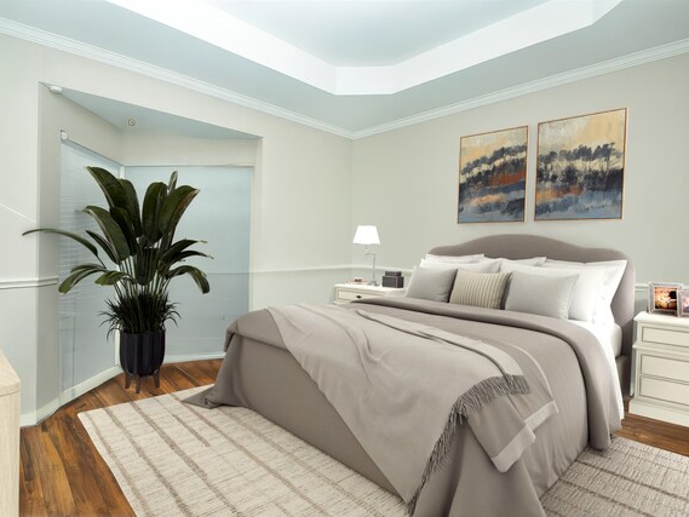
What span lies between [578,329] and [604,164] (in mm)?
1636

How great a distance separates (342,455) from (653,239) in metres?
2.81

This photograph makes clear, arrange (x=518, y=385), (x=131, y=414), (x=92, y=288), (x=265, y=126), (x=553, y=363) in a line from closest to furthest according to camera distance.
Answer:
(x=518, y=385) → (x=553, y=363) → (x=131, y=414) → (x=92, y=288) → (x=265, y=126)

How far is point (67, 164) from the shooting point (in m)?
3.25

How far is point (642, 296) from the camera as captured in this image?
10.6 ft

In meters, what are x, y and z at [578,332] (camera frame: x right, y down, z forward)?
(1.36, 0.43, 2.44)

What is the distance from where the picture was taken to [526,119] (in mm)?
3829

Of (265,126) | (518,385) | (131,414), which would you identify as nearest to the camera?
(518,385)

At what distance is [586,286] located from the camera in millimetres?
2894

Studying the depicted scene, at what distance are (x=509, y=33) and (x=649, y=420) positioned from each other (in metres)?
2.95

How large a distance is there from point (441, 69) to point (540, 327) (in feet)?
8.05

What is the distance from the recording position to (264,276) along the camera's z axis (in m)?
4.48

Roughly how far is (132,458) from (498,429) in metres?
1.90

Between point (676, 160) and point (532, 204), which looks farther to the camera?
point (532, 204)

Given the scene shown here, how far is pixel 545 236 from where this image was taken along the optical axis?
145 inches

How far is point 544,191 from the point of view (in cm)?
369

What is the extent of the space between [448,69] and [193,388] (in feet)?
11.3

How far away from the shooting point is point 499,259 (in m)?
3.60

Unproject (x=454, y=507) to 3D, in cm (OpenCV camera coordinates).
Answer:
(40, 91, 152)

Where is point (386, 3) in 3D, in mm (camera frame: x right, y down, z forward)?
(309, -1872, 3049)

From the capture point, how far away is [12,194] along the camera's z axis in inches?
109

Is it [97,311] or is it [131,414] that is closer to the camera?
[131,414]

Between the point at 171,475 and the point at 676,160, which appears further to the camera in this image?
the point at 676,160
